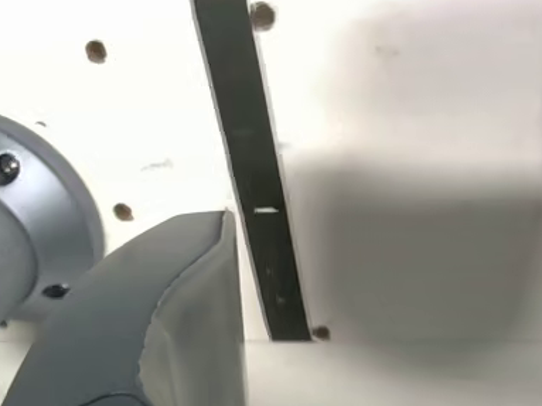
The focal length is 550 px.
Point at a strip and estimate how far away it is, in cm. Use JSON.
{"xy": [251, 161], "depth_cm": 21.3}
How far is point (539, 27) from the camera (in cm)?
16.6
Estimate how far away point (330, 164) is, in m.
0.21
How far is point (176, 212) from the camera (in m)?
0.23
